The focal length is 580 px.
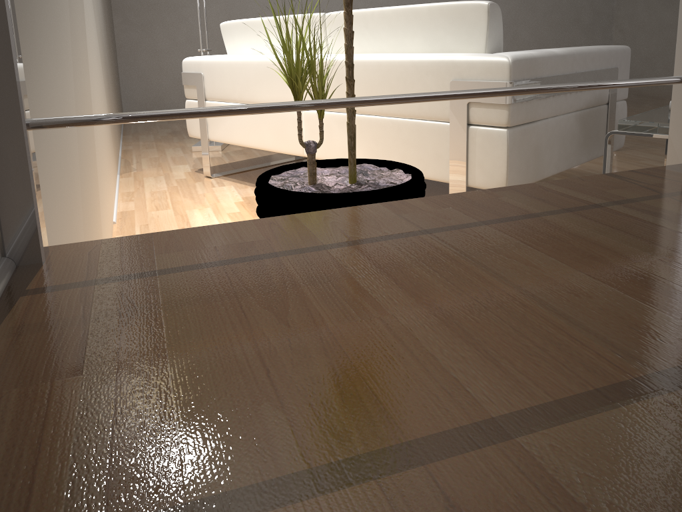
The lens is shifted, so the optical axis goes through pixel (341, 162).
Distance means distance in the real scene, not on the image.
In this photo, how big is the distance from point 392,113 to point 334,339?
1.60 meters

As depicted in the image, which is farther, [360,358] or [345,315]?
[345,315]

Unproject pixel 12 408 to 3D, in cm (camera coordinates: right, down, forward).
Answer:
(-17, 12, 29)

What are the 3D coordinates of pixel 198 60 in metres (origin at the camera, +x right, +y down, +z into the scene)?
(-0.66, -0.48, 2.72)

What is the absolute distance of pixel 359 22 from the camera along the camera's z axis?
2.14 meters

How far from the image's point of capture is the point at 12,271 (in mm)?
474

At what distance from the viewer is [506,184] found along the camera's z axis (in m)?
1.67

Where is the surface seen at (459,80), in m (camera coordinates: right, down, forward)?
(0.35, -0.24, 1.72)

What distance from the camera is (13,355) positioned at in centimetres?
35

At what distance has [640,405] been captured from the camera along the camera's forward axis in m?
0.28

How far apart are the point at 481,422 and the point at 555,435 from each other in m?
0.03

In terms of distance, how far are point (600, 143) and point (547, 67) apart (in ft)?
1.73

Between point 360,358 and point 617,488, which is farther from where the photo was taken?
point 360,358

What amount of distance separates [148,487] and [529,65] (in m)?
1.61

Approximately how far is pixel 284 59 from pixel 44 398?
0.99 meters

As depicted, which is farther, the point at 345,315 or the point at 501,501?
the point at 345,315

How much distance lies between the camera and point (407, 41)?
79.2 inches

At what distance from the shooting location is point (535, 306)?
387mm

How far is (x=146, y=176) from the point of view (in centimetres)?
290

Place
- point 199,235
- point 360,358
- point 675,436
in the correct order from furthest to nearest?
point 199,235, point 360,358, point 675,436

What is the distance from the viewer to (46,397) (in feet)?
0.99

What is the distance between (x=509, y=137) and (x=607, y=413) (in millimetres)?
1423

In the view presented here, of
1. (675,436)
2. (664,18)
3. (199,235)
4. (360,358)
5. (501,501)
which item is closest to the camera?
(501,501)
